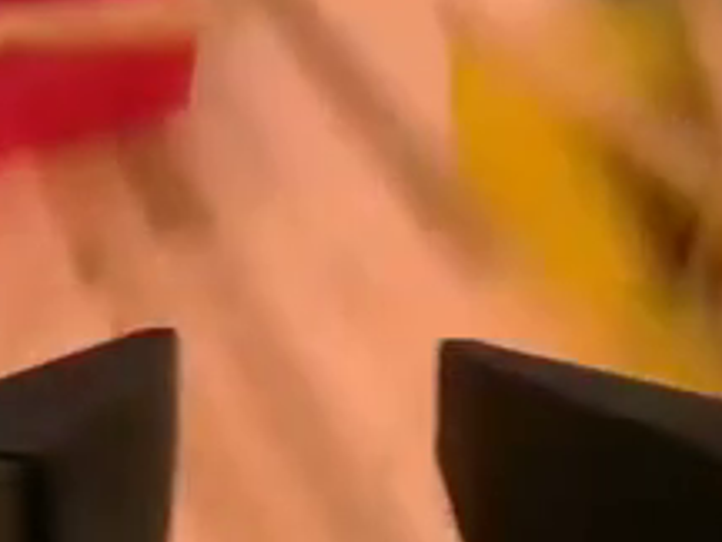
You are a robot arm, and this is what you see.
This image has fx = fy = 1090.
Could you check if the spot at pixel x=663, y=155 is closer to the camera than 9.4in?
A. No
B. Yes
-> A.
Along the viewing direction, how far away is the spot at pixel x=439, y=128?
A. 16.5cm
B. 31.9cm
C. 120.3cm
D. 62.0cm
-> D.
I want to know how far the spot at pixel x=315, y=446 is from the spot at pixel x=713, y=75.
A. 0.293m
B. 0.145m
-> A.
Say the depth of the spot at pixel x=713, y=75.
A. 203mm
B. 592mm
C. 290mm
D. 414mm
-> B.
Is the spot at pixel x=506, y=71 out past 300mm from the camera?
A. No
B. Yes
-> B.
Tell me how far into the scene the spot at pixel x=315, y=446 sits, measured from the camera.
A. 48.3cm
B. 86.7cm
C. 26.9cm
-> A.
